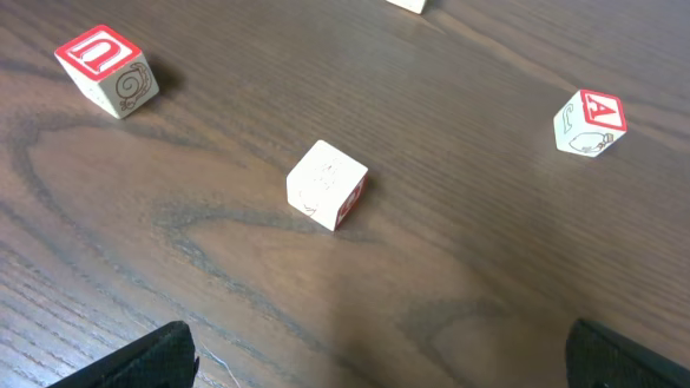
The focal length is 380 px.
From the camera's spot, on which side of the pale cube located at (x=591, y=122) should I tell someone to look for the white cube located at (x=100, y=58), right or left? left
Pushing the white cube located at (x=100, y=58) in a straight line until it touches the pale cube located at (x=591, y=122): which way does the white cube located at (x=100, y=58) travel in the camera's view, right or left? right
